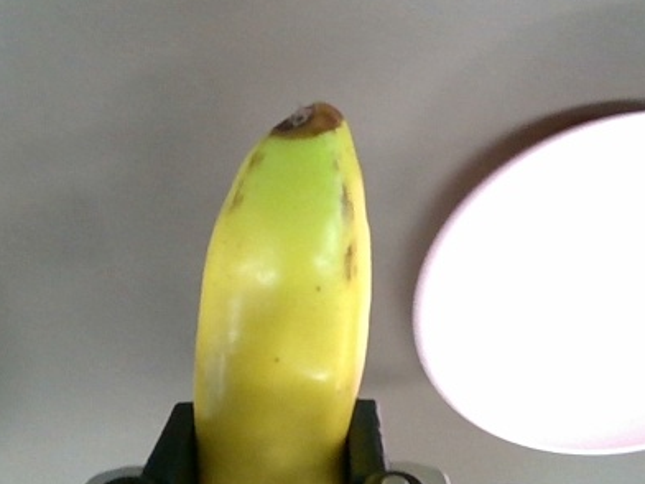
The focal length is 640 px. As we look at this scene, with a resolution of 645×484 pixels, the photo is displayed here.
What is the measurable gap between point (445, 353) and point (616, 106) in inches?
5.71

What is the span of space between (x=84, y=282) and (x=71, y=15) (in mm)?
138

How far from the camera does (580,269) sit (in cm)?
31.5

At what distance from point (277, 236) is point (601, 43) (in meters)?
0.20

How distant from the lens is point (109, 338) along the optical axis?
0.35m

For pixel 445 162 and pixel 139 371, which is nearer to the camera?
pixel 445 162

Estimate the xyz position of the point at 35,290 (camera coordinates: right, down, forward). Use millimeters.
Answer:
(-152, 26, 336)

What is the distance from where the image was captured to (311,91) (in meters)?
0.28

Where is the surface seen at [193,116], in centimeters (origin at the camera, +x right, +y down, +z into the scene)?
(-5.8, -5.7, 28.4)

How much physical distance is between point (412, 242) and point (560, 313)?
0.283 ft

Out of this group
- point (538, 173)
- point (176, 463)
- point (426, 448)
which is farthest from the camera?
point (426, 448)

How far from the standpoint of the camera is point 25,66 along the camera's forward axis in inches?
10.76

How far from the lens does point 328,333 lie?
0.430 feet

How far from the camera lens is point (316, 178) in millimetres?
128

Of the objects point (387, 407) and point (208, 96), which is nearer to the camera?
point (208, 96)

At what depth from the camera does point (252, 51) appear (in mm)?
268

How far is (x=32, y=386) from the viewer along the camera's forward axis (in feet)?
1.22

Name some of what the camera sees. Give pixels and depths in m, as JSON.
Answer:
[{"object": "pink plate", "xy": [634, 282], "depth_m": 0.319}, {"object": "banana", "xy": [280, 315], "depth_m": 0.128}]
